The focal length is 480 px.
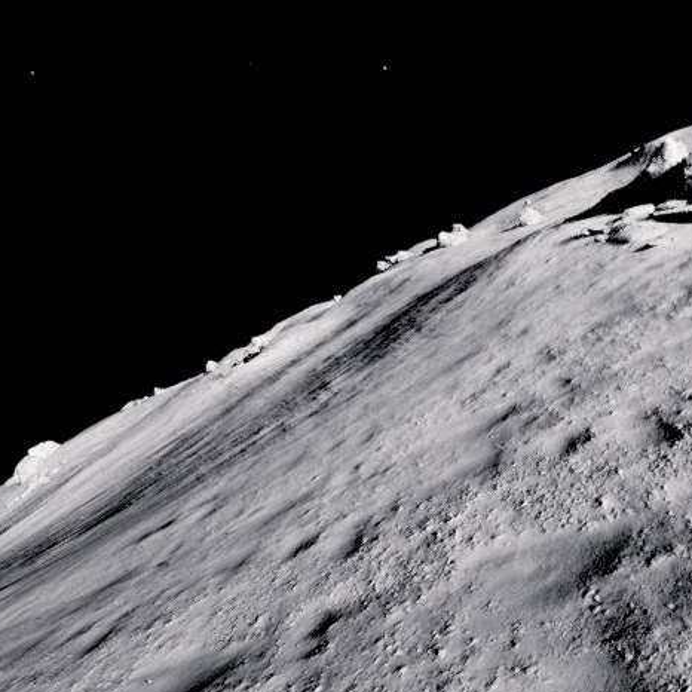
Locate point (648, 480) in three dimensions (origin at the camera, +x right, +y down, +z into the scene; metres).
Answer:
(3.18, 1.41, 5.20)

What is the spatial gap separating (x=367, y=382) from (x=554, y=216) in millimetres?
60972

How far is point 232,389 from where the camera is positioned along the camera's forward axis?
41.2 m

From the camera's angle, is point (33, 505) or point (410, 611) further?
point (33, 505)

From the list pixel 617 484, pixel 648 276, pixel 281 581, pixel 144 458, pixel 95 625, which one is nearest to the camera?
pixel 617 484

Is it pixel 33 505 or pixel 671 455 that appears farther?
pixel 33 505

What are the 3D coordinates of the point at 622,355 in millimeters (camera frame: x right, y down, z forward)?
(4853, 155, 8519)

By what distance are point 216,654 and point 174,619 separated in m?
1.50

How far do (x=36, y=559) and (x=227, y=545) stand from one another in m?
14.3

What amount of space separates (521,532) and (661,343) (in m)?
5.03

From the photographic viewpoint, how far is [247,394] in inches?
1413

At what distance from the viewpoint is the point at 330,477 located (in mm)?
9484

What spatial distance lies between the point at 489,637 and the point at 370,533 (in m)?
2.75

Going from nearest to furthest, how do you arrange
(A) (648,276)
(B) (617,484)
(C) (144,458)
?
(B) (617,484) < (A) (648,276) < (C) (144,458)

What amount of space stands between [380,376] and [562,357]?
690cm

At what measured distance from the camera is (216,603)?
6.63m

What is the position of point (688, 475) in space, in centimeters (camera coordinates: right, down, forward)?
(347, 131, 501)

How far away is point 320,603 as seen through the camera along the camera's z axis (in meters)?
5.58

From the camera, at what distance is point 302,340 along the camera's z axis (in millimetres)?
47366

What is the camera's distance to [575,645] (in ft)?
11.7

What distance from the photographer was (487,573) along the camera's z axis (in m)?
4.86

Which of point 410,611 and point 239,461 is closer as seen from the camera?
point 410,611

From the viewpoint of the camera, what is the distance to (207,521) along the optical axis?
10560 mm
